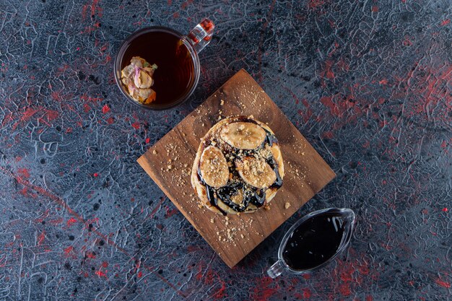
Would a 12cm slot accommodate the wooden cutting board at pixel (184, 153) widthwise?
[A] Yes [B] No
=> B
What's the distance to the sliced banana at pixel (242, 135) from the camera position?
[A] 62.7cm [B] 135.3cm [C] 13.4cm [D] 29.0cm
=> A
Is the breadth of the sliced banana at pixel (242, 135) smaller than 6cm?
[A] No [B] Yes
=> B
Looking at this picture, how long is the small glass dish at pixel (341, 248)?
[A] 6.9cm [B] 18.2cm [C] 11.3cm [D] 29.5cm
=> C
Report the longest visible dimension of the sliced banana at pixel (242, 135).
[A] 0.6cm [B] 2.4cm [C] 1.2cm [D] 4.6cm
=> D
